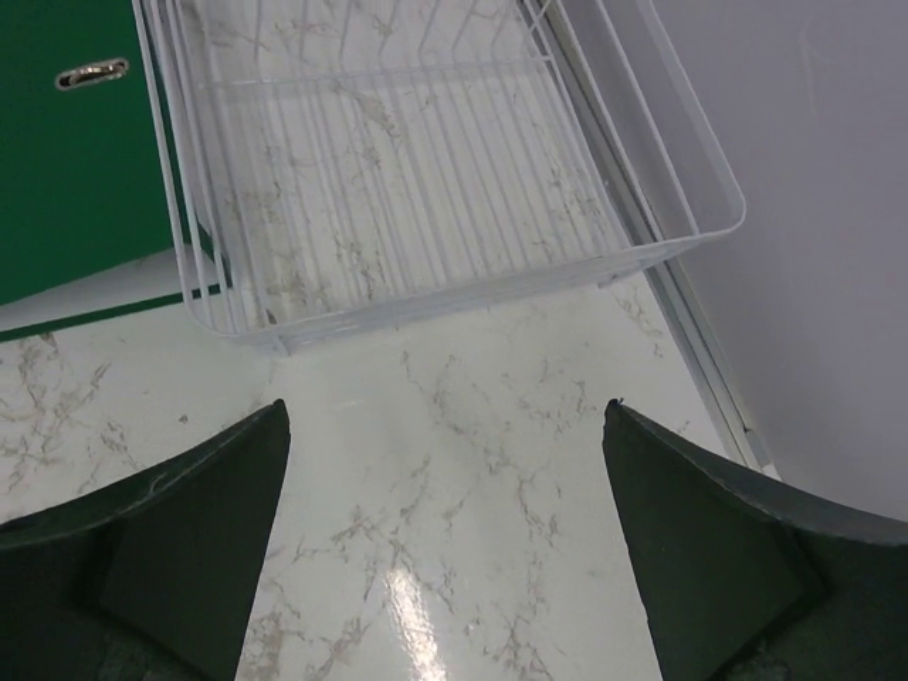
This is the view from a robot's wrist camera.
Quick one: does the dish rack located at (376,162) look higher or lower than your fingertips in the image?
Higher
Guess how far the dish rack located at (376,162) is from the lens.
About 41.1 cm
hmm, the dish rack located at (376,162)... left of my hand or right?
Left
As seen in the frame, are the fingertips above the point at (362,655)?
Yes
